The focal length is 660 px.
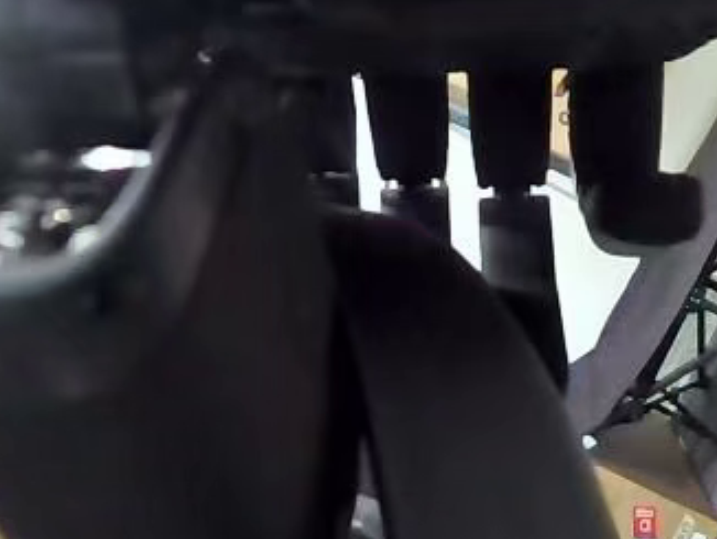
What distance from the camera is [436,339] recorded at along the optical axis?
6.5 cm

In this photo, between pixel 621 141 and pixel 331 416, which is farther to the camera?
pixel 621 141

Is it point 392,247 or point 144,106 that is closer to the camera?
point 144,106

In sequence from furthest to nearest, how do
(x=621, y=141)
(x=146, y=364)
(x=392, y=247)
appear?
(x=621, y=141) > (x=392, y=247) > (x=146, y=364)

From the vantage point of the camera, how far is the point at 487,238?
4.92 inches

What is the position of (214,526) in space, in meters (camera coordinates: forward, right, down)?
(0.058, -0.012, 0.021)

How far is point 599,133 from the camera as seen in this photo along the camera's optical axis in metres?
0.116

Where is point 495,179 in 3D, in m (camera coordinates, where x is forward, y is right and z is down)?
(0.126, 0.027, -0.017)

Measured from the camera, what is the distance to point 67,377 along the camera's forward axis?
46 millimetres

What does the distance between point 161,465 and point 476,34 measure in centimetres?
4.5

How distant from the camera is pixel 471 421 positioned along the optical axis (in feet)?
0.200

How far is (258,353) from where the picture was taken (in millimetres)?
56

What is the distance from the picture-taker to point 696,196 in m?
0.118

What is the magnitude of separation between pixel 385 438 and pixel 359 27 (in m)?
0.036

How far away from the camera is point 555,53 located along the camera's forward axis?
0.066 m

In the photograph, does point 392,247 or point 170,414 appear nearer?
point 170,414

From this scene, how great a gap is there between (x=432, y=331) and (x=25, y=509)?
37mm

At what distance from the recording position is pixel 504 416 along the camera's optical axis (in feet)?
0.201

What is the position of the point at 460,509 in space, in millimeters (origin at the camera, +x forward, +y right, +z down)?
(57, 9, 20)

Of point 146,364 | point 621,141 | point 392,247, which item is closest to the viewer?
point 146,364

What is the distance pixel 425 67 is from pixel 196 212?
1.22 inches
